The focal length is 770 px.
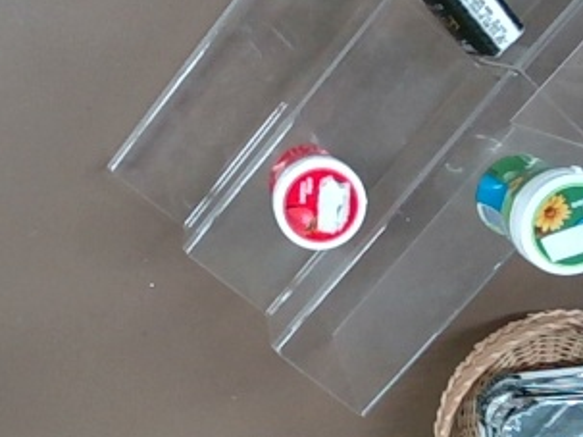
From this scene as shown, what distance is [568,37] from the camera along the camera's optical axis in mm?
543

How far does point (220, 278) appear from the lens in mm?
609

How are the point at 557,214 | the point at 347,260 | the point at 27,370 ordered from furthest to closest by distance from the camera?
the point at 27,370 → the point at 347,260 → the point at 557,214

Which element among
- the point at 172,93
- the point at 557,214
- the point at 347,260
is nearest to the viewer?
the point at 557,214

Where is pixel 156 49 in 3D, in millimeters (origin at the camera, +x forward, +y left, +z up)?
(566, 100, 126)

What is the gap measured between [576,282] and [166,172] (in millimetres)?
346

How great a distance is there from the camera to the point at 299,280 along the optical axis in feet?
1.929

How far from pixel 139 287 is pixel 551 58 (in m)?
0.353

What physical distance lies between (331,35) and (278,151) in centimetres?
9.5

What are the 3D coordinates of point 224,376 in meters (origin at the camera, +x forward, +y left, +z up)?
(0.633, 0.056, -0.132)

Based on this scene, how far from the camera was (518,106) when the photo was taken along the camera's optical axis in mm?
544

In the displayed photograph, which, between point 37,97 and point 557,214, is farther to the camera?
point 37,97

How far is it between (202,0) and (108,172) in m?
0.148

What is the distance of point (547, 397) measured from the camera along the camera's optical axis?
1.977ft

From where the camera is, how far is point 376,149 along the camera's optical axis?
598 mm

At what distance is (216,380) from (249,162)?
0.187m

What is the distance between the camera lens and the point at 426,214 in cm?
60.8

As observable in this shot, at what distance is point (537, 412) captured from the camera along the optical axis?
60.3 cm

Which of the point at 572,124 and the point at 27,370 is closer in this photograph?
the point at 572,124

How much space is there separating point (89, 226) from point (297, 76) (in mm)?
199

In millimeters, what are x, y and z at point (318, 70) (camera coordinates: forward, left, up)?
(577, -20, 111)

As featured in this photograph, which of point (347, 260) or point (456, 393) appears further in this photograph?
point (456, 393)

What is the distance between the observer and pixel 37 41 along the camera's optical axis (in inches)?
21.94
